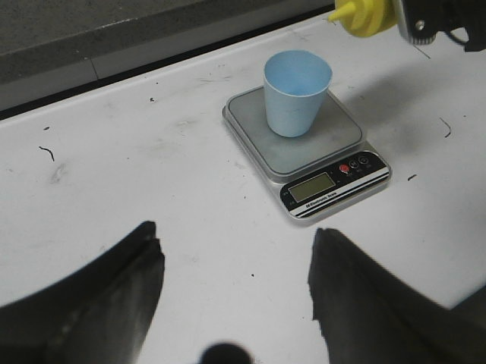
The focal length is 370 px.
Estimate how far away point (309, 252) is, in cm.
41.2
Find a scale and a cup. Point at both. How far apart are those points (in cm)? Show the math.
Scale: pixel (317, 172), depth ≈ 44.9 cm
Cup: pixel (298, 75), depth ≈ 44.8 cm
Offset across the image ≈ 11.9 cm
Depth offset = 44.9 - 44.8 = 0.1 cm
Straight-line distance = √(offset across the image² + depth offset²) = √(11.9² + 0.1²) = 11.9 cm
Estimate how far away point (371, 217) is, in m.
0.439
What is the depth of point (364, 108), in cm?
54.4
